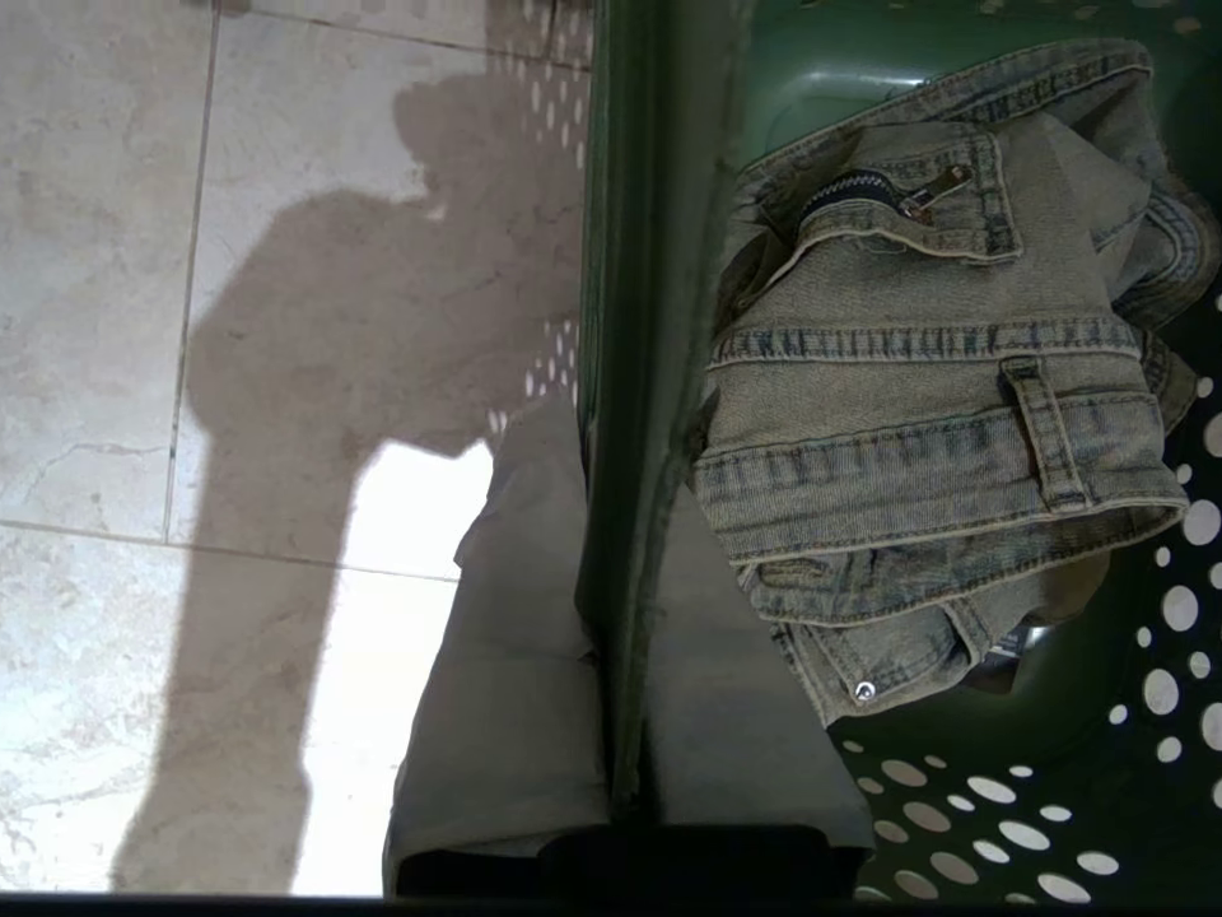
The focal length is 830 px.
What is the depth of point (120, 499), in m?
0.558
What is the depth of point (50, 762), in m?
0.579
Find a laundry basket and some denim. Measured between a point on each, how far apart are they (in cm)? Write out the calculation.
Laundry basket: pixel (1181, 766), depth ≈ 27.8 cm
Denim: pixel (955, 390), depth ≈ 28.4 cm
Offset in the image plane ≈ 14.9 cm
Depth offset = 28.4 - 27.8 = 0.6 cm
Total distance = √(offset in the image plane² + depth offset²) = √(14.9² + 0.6²) = 14.9 cm
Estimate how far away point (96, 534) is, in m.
0.560
